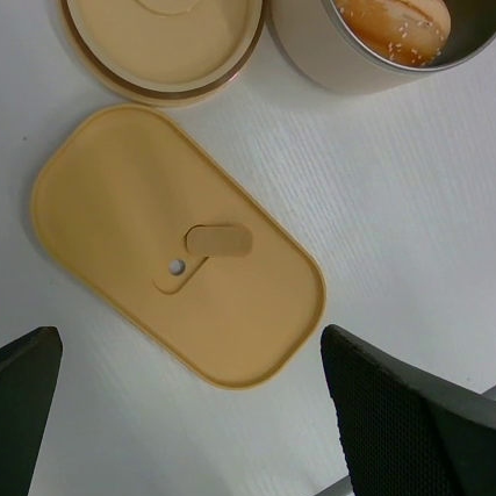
If you extend the line from the round tan lid near [163, 52] through the sesame bun near [405, 31] beyond the sesame bun near [405, 31], does it keep heading left or right horizontally? right
If the image were rotated 90 degrees clockwise, would the sesame bun near [405, 31] be above or below the round tan lid near [163, 52]? below
